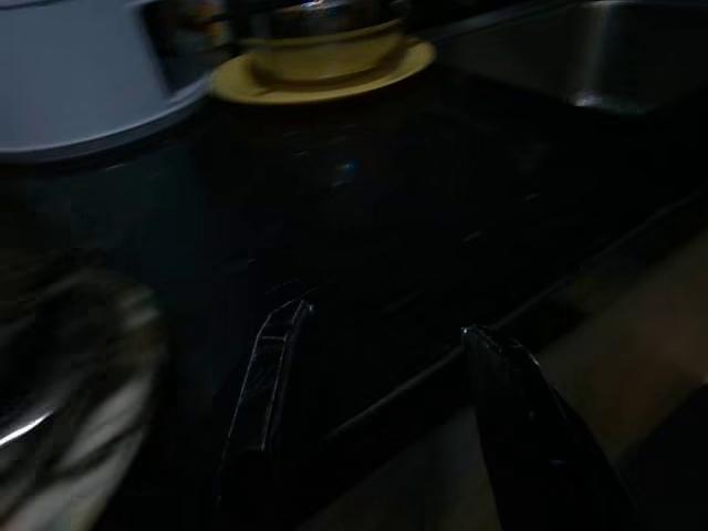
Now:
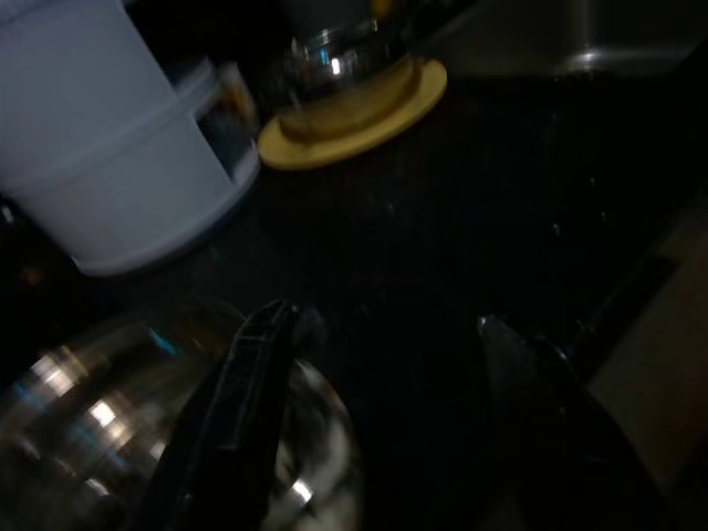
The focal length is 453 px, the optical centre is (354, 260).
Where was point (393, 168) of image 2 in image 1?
[342, 130]
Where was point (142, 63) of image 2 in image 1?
out of view
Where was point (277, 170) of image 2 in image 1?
[225, 102]
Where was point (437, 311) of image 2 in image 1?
[324, 273]
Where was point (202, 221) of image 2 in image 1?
[122, 129]
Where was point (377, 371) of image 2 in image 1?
[231, 318]
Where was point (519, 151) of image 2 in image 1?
[474, 145]
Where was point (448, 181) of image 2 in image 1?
[391, 155]
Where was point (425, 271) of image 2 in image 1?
[329, 232]
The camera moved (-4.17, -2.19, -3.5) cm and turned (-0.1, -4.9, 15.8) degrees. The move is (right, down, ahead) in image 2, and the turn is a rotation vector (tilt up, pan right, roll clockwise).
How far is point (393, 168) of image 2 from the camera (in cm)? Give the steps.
Match in image 1: (342, 130)
Lens distortion: small
With the camera's turn undone = (342, 130) rotated by (0.1, 4.9, -15.8) degrees = (345, 132)
Parallax in x = 345 - 393 = -48 px
Pixels from centre = 345 - 354 = -9 px
Depth = (focal length * move right - pixels from centre * move ahead) / parallax = (453 * (-4.17) - (-9) * (-3.5)) / (-48) = (-1889.01 - 31.5) / (-48) = -1920.51 / (-48) = 40.0 cm
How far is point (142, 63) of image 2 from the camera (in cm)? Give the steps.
Match in image 1: out of view, so can't triangulate
Depth by eye ~ 37.4 cm
